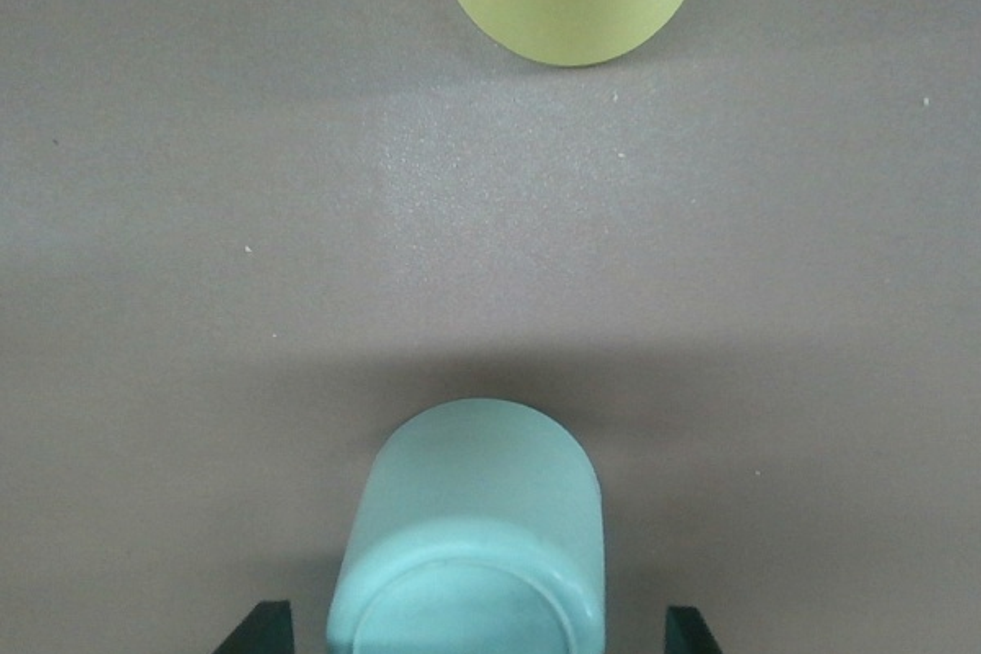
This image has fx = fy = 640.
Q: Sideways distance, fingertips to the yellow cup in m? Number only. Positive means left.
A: -0.018
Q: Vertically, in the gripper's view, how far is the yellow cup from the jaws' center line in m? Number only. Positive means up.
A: 0.153
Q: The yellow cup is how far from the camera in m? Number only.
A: 0.163
